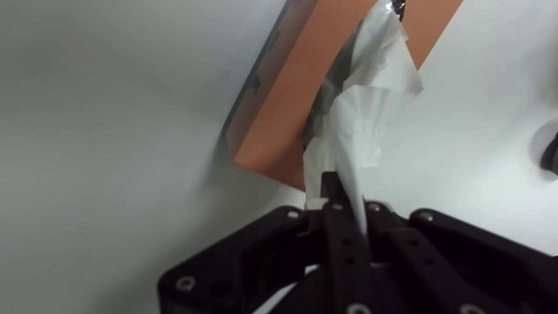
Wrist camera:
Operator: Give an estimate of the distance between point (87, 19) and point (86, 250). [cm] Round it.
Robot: 28
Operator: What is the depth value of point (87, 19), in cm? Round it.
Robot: 32
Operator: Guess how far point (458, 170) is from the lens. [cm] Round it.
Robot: 51
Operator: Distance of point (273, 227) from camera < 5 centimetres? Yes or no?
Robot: No
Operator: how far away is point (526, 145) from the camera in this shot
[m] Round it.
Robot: 0.52
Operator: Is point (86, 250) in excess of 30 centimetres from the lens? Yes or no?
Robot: Yes
